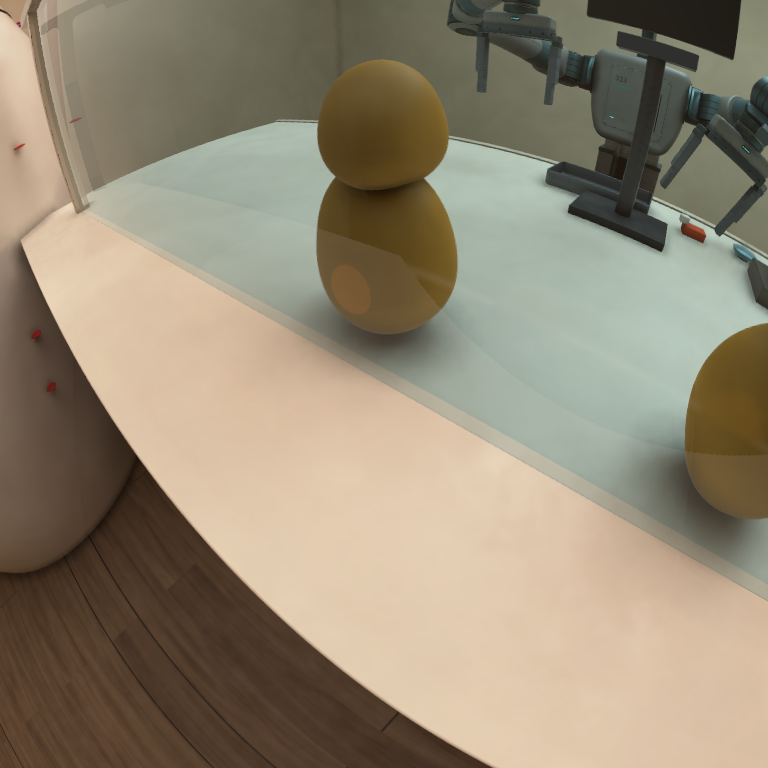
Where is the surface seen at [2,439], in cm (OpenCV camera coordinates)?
(-97.5, 14.2, 67.1)

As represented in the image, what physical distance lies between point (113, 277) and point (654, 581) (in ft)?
2.052

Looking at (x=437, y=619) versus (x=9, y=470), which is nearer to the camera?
(x=437, y=619)

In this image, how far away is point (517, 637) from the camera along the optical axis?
166mm

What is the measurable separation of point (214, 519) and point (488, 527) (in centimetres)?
16.1

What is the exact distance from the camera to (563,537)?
203mm

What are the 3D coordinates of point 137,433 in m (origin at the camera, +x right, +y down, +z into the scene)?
(-0.185, 0.037, 0.256)

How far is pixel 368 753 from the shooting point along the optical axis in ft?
2.327

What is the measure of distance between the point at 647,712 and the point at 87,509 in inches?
58.55

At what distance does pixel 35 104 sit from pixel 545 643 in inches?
54.29

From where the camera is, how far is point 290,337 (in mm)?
325

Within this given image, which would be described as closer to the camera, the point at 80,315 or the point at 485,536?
the point at 485,536

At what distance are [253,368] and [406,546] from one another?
0.181 metres

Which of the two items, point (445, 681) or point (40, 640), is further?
point (40, 640)

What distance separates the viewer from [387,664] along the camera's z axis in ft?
0.525

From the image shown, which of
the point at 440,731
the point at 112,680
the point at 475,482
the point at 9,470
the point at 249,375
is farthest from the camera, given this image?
the point at 112,680

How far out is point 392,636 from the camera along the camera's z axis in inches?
6.71

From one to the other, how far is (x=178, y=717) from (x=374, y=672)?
1142 mm

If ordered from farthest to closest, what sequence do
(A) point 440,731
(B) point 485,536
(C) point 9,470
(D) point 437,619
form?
(C) point 9,470
(B) point 485,536
(D) point 437,619
(A) point 440,731

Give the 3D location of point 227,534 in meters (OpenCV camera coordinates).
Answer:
(-0.091, 0.088, 0.207)

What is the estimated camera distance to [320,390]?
284 mm

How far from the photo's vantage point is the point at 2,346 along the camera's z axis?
2.064 ft

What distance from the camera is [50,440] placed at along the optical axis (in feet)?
2.724
